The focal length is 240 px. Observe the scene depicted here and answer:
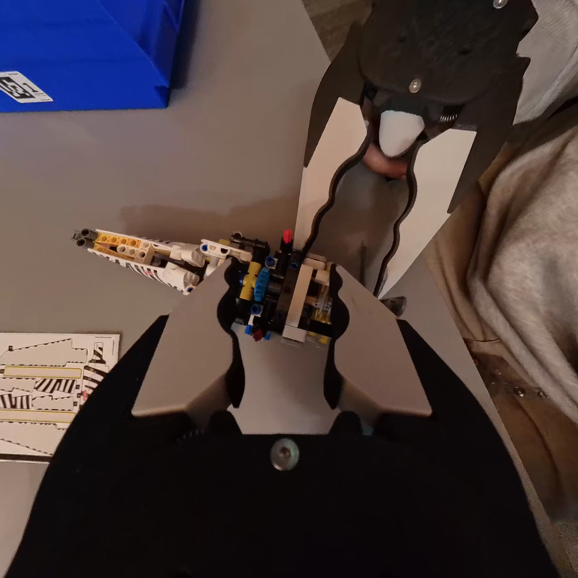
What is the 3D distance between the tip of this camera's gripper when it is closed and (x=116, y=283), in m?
0.17

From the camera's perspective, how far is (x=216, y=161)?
23.5cm

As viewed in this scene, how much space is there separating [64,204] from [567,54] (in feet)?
1.44

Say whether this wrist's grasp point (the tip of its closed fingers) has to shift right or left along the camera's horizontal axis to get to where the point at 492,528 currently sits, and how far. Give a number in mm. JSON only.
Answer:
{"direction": "right", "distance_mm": 35}

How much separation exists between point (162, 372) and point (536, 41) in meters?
0.31

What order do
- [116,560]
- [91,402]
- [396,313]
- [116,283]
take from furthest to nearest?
[116,283] > [396,313] > [91,402] > [116,560]

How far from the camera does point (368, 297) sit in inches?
4.08

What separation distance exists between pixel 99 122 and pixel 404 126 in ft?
0.98

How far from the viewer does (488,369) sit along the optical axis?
0.890 feet

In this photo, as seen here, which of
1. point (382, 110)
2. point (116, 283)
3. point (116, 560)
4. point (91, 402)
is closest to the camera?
point (116, 560)

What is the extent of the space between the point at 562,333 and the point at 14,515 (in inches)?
18.01

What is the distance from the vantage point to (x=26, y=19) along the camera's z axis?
0.562ft

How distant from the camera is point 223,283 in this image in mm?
112

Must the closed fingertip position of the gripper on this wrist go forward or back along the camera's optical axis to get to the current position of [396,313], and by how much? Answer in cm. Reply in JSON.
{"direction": "forward", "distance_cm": 2.1}

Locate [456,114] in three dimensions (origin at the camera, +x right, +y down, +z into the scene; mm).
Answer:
(88, -92, 128)

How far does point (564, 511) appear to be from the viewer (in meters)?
0.24

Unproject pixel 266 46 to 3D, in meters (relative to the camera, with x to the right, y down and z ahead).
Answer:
(-0.024, -0.252, 0.252)

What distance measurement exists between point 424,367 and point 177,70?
35.2 centimetres

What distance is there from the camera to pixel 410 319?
0.20 metres

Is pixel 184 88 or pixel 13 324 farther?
pixel 184 88

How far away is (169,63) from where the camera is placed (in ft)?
0.72

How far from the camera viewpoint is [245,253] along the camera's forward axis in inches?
6.22

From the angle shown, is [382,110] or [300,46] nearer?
[382,110]

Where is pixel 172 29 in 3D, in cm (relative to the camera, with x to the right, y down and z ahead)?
(-10.7, -23.8, 22.2)

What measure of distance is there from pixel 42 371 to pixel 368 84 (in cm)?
32.8

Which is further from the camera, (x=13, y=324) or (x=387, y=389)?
(x=13, y=324)

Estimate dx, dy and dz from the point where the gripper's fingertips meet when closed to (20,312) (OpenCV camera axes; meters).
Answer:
(-0.248, 0.036, 0.072)
